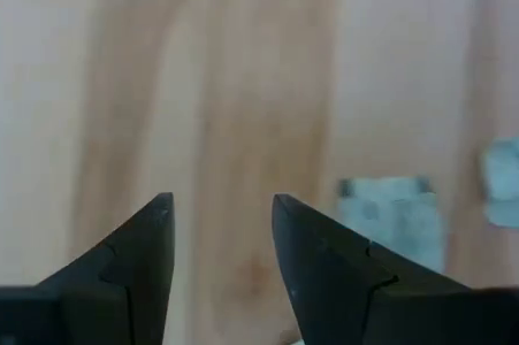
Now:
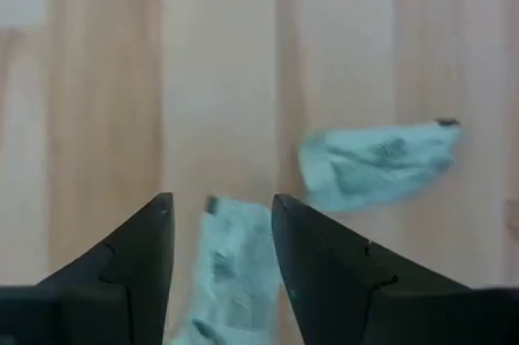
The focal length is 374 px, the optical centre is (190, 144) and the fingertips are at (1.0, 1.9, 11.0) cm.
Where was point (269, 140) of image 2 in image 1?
[448, 141]
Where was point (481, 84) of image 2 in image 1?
out of view
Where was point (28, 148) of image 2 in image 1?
[178, 123]
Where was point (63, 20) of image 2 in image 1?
out of view
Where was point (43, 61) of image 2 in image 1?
[201, 33]
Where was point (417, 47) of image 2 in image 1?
out of view
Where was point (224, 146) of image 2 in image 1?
[395, 139]
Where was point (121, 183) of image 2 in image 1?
[274, 167]
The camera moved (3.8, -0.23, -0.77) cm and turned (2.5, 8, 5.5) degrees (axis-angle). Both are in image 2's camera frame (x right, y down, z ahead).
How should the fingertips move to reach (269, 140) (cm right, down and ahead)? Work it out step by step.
Same point in image 1: (448, 141)
Lens distortion: small
Without the rotation = (448, 141) rotated by (-2.5, -8, -5.5) degrees = (377, 137)
Shift in x = 377 - 269 = 108 px
Pixels from centre = 377 - 190 = 187 px
Depth = (focal length * move right - pixels from centre * move ahead) / shift = (374 * 3.8 - 187 * (-0.77)) / 108 = (1421.2 - (-143.99)) / 108 = 1565.19 / 108 = 14.5 cm
Right of the camera = (x - centre x) * depth / focal length = (269 - 190) * 14.5 / 374 = 3.1 cm
Down from the camera = (y - centre y) * depth / focal length = (140 - 144) * 14.5 / 374 = -0.2 cm
From the fingertips = (right, down, depth) - fingertips = (3.1, -0.2, 14.5) - (1.0, 1.9, 11.0) = (2.1, -2.1, 3.5) cm
Between the fingers? no
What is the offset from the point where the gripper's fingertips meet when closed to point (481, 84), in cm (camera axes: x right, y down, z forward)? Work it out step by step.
Same point in image 1: out of view, so can't triangulate
Estimated depth ~ 14.6 cm
Right of the camera ~ 11.5 cm
Down from the camera ~ -2.4 cm
From the fingertips = (right, down, depth) - fingertips = (11.5, -2.4, 14.6) - (1.0, 1.9, 11.0) = (10.5, -4.3, 3.6) cm
Between the fingers? no
